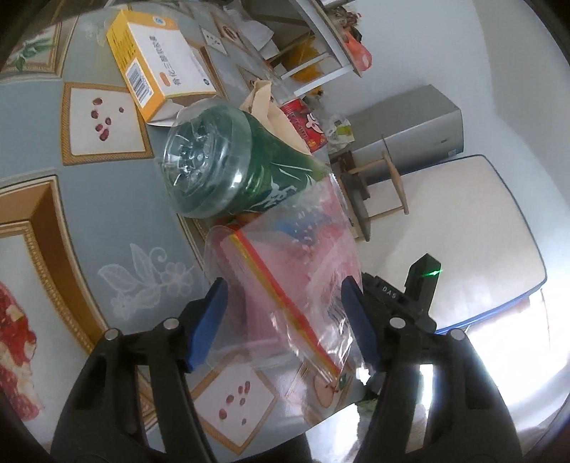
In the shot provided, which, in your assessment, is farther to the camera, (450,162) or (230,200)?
(450,162)

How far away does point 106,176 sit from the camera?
0.295 ft

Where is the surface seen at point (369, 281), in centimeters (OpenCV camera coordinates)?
(11.3, 7.4, 27.4)

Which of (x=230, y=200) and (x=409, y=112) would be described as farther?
(x=409, y=112)

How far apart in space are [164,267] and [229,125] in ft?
0.282

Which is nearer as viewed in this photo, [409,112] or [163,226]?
[163,226]

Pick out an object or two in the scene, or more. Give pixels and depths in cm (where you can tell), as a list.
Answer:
- yellow-white medicine box (157, 57)
- clear zip bag (285, 271)
- green-labelled plastic bottle (228, 160): 9.7 cm

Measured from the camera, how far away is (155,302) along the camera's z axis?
0.098 meters

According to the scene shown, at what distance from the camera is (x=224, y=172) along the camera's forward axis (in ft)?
0.325

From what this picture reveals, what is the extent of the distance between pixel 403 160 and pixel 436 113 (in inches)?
24.05

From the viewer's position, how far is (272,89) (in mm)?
412

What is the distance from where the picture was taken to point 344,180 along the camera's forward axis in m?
1.139

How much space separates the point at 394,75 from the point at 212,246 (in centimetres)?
250.4

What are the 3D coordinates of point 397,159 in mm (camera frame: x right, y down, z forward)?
(1103, -664, 1894)

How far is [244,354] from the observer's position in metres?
0.135

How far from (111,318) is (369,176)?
2256 millimetres

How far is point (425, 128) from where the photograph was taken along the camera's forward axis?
155.8cm

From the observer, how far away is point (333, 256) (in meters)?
0.157
